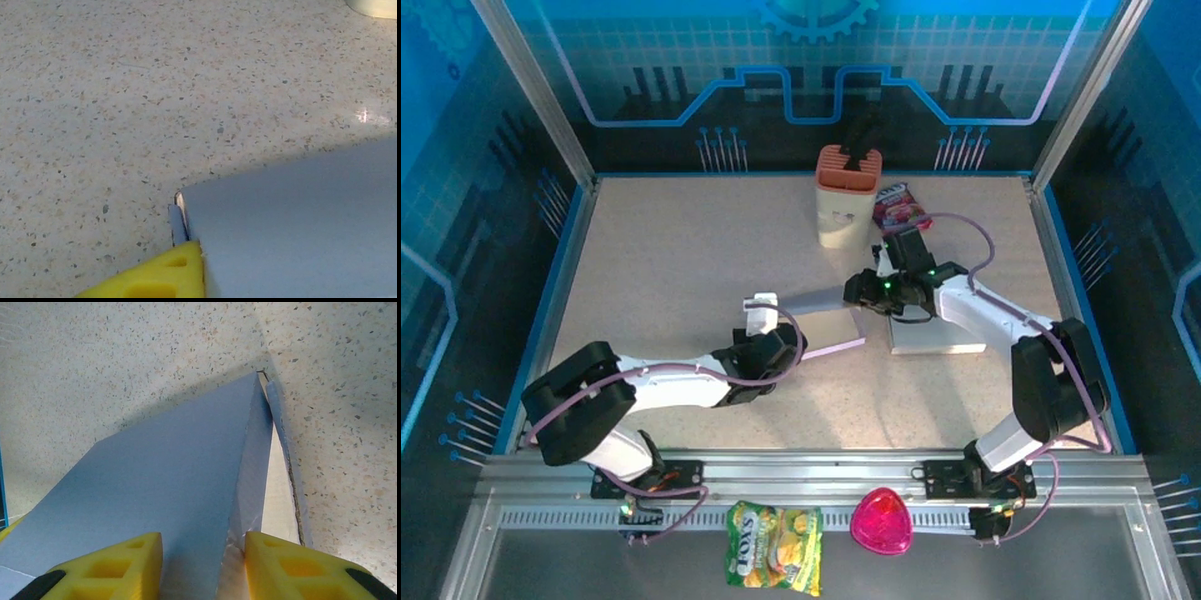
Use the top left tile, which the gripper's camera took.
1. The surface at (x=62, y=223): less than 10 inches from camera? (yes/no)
Yes.
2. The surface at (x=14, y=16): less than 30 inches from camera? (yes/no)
Yes.
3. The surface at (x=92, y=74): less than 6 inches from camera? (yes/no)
No.
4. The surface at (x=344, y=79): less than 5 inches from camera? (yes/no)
No.
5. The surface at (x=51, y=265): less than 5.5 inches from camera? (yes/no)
No.
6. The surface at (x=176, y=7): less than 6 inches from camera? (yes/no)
No.
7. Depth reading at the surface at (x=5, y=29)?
12.1 inches.
